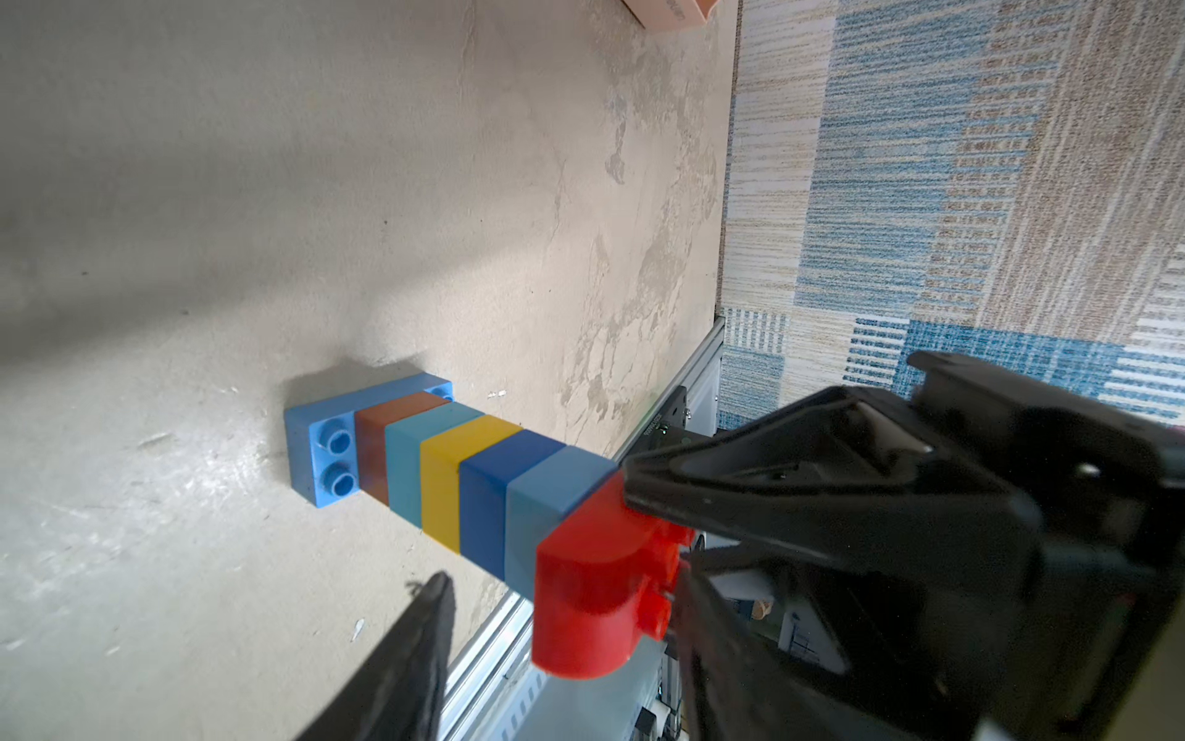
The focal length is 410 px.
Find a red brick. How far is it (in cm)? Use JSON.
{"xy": [590, 596], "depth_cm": 9.5}
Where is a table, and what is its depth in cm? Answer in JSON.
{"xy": [257, 191], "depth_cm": 13.2}
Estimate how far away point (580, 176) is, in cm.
28.2
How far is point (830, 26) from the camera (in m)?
0.51
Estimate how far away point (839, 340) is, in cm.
60.8
